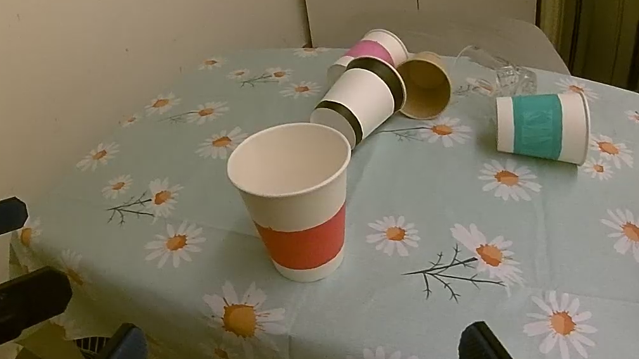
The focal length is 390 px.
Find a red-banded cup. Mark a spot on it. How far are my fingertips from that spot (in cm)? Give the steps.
Where the fingertips would meet: at (302, 327), depth ≈ 12.9 cm
Red-banded cup: at (289, 173), depth ≈ 24.8 cm
Forward = object depth − fingertip depth = 24.8 − 12.9 = 11.9 cm
Right of the fingertips ≈ -0.8 cm
Down from the fingertips ≈ -6.6 cm
Distance = √(forward² + right² + down²) = √(11.9² + (-0.8)² + (-6.6)²) = 13.6 cm
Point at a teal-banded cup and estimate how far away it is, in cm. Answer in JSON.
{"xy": [549, 127], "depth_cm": 28.9}
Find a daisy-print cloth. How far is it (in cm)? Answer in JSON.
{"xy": [556, 253], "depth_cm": 24.8}
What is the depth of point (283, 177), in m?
0.248
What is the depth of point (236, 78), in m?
0.579
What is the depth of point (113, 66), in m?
0.804
